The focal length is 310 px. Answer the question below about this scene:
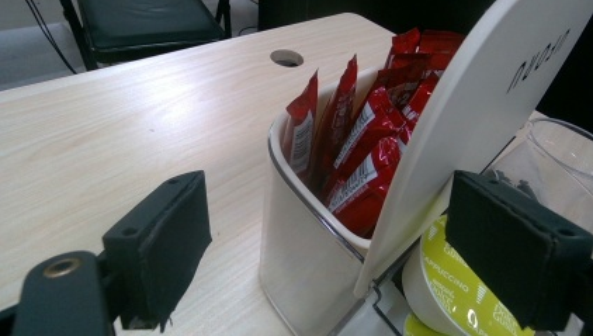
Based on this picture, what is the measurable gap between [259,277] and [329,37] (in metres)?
0.428

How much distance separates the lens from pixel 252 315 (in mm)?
209

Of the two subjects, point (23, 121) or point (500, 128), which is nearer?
point (500, 128)

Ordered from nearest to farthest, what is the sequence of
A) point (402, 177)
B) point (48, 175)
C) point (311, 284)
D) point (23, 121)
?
1. point (402, 177)
2. point (311, 284)
3. point (48, 175)
4. point (23, 121)

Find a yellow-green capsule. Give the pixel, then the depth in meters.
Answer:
(448, 290), 0.118 meters

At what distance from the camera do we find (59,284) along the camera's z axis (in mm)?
55

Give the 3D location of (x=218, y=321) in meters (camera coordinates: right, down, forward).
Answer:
(-0.052, 0.102, 0.203)

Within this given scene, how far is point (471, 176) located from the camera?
81 millimetres

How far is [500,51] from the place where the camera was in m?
0.062

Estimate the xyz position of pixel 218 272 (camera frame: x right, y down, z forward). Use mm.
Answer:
(-58, 77, 225)

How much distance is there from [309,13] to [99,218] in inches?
53.93

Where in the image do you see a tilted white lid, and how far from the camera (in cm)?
(475, 104), 6.8 cm

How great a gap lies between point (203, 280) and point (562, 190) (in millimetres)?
253

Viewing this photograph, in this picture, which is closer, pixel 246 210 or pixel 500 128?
pixel 500 128

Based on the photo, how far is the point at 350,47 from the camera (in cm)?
50.5

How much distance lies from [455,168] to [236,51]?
412 millimetres

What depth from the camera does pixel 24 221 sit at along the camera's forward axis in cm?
22.8

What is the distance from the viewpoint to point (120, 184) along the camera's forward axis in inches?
10.26

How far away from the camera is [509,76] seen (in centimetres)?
7.6
